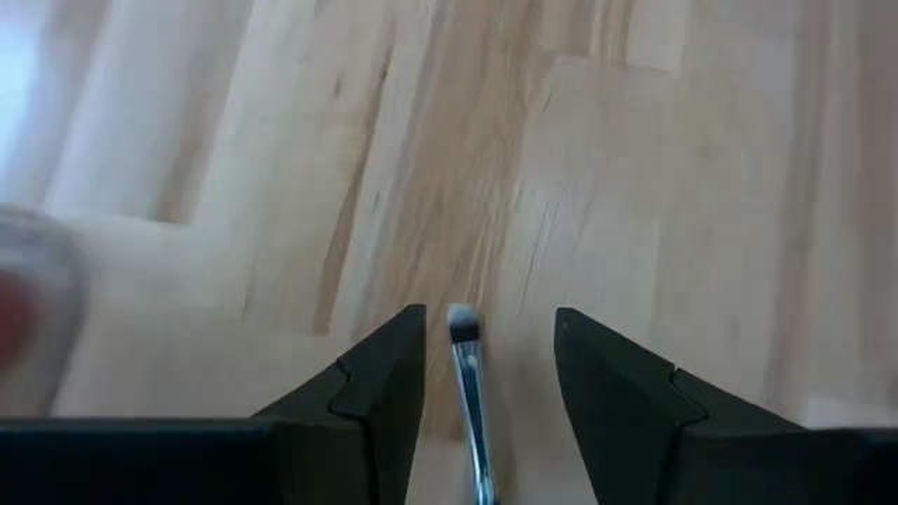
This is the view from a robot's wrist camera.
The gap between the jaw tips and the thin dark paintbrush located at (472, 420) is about 28 mm.
